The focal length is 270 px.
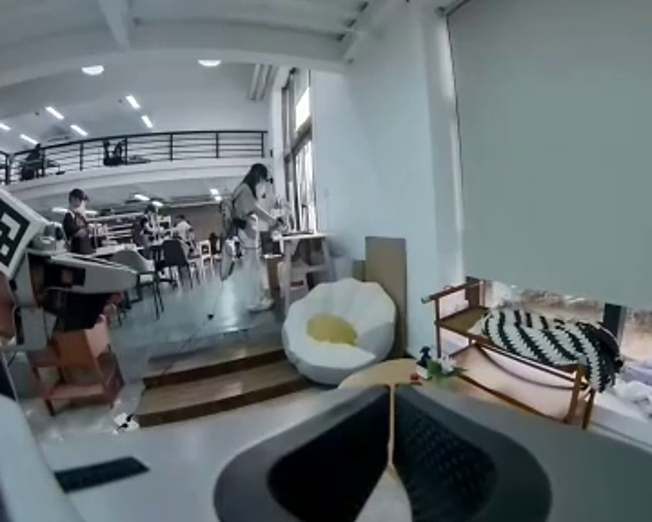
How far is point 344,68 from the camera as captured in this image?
2.330m

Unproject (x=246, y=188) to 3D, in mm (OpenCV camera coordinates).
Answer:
(-827, -728, 2800)

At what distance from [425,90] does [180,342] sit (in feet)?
8.775

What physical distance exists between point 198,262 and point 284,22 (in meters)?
4.264

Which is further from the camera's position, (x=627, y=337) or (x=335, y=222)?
(x=335, y=222)

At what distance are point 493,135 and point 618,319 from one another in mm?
1134

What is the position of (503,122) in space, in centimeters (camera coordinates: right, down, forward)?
(90.3, -74.3, 114.8)

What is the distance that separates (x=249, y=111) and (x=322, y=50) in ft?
15.625

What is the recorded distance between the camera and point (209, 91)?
590.4cm

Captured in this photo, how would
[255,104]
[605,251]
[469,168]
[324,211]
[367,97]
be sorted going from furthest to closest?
[255,104]
[324,211]
[367,97]
[469,168]
[605,251]

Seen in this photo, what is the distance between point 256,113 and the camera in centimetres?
632.6

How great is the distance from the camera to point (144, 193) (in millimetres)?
5964

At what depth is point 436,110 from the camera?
4.763 feet

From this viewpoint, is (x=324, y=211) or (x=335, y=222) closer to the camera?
(x=335, y=222)

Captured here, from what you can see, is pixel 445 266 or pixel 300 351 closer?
pixel 445 266

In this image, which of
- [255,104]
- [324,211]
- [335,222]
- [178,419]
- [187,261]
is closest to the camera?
[178,419]

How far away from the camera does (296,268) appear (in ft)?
8.938

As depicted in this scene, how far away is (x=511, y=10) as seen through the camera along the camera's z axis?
0.913m

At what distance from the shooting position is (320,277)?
9.451 ft

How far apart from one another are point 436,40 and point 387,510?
2.576 metres

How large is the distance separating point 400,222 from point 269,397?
1544 mm

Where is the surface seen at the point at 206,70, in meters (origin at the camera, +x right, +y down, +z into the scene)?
(-3.052, -4.429, 5.770)

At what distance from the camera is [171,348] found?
2.277 m
